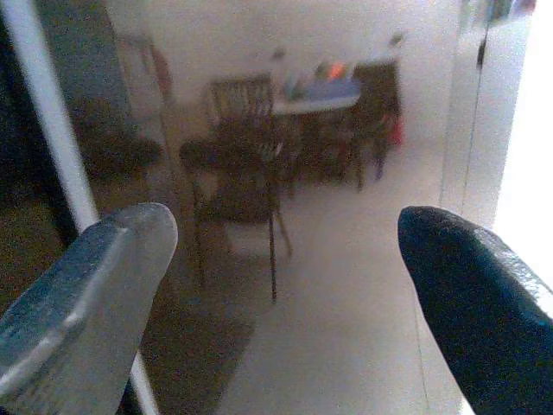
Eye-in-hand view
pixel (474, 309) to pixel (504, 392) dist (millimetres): 15
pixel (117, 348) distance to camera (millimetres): 67
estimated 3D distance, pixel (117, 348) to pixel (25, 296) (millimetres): 19
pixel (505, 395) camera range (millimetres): 63
